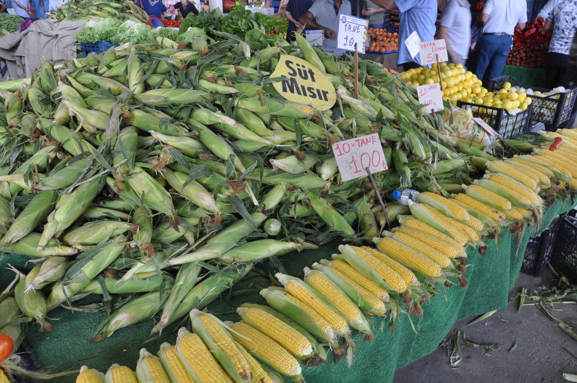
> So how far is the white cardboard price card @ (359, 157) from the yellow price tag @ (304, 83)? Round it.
0.3 metres.
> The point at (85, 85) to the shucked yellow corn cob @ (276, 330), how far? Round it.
1.1 metres.
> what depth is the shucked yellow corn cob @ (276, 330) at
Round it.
1.1 metres.
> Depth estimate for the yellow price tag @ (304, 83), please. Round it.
1.5 metres.
